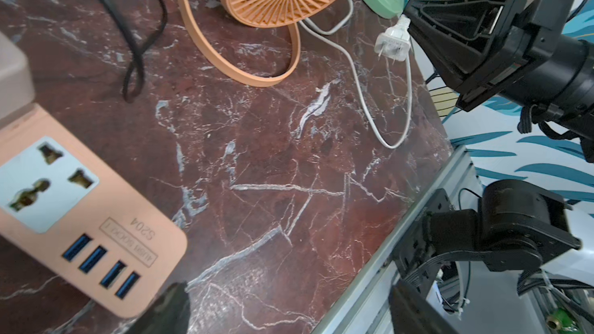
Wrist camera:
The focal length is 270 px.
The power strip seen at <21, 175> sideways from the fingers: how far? Close to 128 mm to the left.
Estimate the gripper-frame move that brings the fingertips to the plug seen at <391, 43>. The gripper should go 95 mm to the right, 51 mm up and 193 mm forward.
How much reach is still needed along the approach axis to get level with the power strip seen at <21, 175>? Still 46 mm.
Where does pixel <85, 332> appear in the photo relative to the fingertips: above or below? In the photo, pixel <85, 332> is below the fingertips.
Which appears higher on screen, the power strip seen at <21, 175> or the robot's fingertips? In the image, the power strip seen at <21, 175> appears higher than the robot's fingertips.
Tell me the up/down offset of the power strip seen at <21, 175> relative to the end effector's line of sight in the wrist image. 15 mm up in the wrist view.
